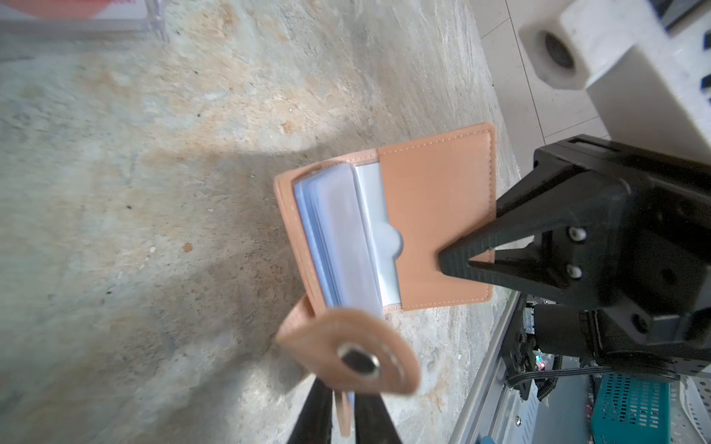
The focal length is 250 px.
nearest to cam (the surface at (631, 213)|the surface at (50, 188)) ... The surface at (50, 188).
the surface at (85, 286) depth estimate ... 82 millimetres.
the surface at (519, 76) camera distance ... 519 millimetres.
measured depth of the surface at (493, 153) ... 119 millimetres.
